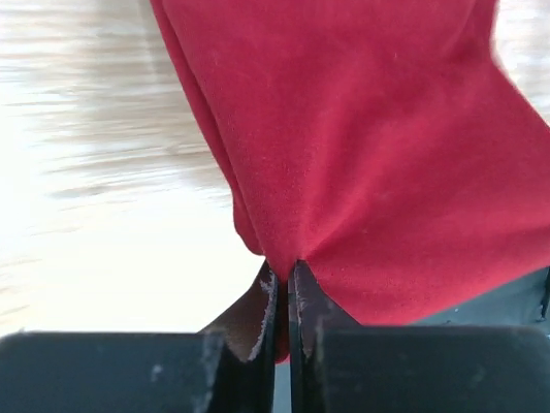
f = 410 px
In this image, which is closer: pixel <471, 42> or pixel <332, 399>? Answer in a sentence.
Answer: Pixel <332, 399> is closer.
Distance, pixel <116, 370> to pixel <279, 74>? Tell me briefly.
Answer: Approximately 19.5 centimetres.
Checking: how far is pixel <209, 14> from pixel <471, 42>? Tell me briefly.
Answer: 16.6 centimetres or so.
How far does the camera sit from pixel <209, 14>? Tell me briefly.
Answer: Maybe 19.8 centimetres.
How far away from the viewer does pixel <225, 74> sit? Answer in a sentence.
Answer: It's 19.8 centimetres away.
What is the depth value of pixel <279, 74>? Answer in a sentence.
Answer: Its depth is about 20.9 centimetres.
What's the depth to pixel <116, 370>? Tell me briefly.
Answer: Looks like 3.2 centimetres.
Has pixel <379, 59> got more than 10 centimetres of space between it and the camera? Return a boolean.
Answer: true
